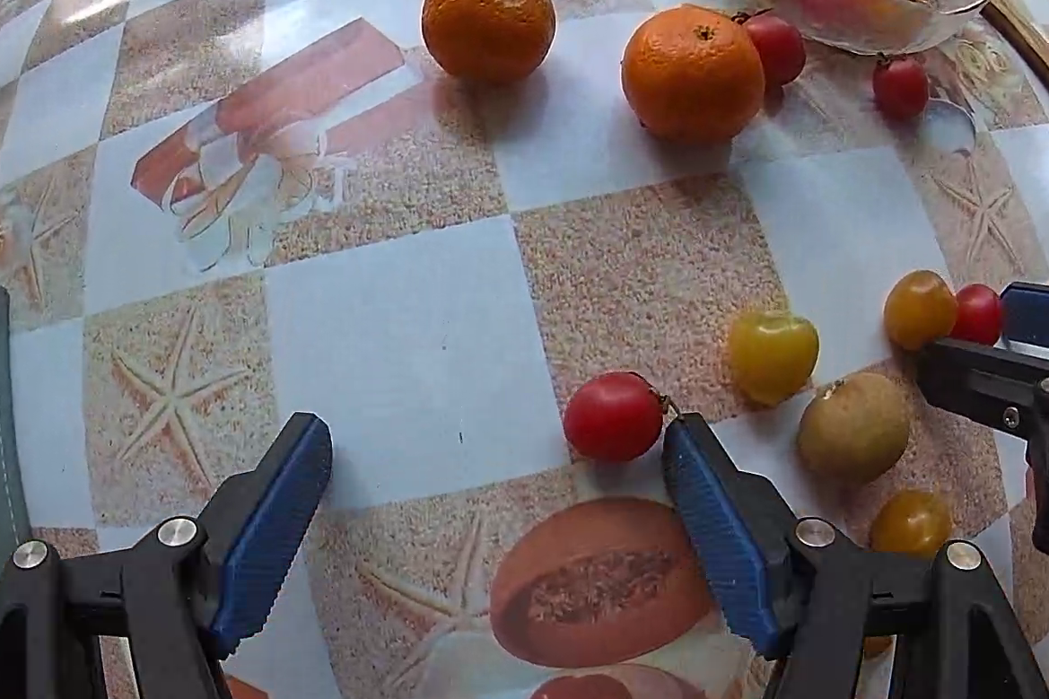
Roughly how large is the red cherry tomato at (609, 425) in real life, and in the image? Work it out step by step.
True size ≈ 2.1 cm
Edges: (583, 458), (646, 380)
Size in pixels = √((646 − 583)² + (458 − 380)²) = 100 px
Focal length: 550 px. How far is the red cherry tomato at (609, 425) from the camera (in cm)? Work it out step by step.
Depth = focal length × true size / size in pixels = 550 × 2.1 / 100 = 11.6 cm
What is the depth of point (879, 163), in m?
0.144
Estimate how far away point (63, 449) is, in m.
0.120
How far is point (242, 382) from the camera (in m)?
0.127
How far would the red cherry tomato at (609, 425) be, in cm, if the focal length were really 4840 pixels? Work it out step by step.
Depth = focal length × true size / size in pixels = 4840 × 2.1 / 100 = 101.6 cm
